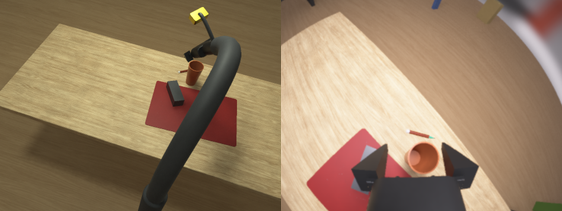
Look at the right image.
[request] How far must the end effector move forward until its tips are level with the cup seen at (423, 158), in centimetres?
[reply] 12.7 cm forward.
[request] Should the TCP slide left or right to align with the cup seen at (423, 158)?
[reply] Right for the cup seen at (423, 158).
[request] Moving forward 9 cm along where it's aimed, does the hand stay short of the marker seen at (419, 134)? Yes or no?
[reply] Yes.
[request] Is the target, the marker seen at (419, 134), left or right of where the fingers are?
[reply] Right for the marker seen at (419, 134).
